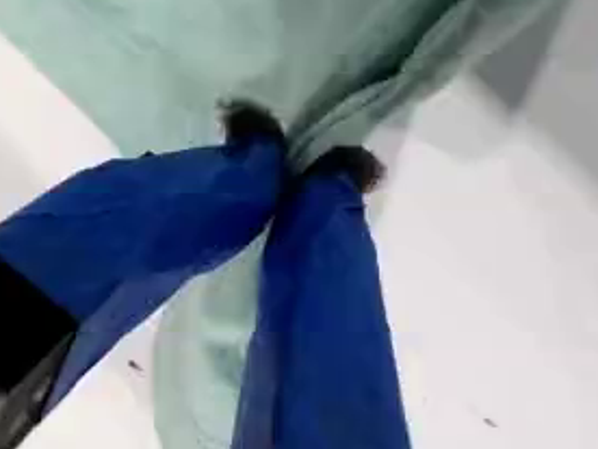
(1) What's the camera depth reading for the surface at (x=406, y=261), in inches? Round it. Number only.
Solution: 10
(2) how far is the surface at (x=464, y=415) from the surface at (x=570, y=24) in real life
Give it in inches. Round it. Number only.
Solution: 4
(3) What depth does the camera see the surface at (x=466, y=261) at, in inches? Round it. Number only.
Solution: 10
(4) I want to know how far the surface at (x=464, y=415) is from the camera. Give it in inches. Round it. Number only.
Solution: 11
